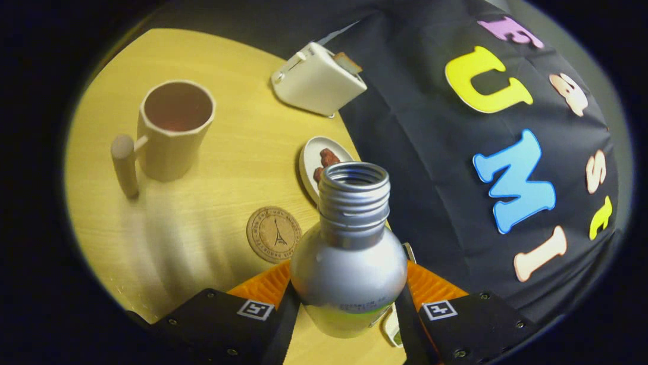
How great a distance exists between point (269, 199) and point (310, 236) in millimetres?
185

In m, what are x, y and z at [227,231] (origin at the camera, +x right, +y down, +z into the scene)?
(-0.114, 0.064, 0.201)

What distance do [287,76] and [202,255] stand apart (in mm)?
418

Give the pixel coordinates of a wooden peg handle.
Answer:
[125,167]

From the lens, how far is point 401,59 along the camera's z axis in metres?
0.526

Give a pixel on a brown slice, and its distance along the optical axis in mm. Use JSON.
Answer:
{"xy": [347, 62], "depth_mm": 376}

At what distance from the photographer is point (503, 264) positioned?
0.391 metres

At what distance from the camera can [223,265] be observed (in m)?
0.173

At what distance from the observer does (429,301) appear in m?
0.070

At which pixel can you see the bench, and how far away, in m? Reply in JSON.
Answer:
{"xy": [203, 229], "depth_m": 0.181}

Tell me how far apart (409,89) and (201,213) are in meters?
0.667

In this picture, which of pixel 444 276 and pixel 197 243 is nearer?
pixel 197 243

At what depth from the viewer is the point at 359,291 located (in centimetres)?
7.7

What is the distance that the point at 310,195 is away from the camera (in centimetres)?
32.3

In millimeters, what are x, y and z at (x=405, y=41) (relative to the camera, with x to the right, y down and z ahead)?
(280, -618, 501)

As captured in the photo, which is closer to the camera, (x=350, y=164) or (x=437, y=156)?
(x=350, y=164)

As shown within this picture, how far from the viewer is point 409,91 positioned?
1.746 ft

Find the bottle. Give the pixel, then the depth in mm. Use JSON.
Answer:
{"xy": [349, 259], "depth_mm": 81}

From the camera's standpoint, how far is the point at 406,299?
0.080 m

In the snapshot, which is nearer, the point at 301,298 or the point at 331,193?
the point at 331,193

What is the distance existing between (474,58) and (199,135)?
79.5cm
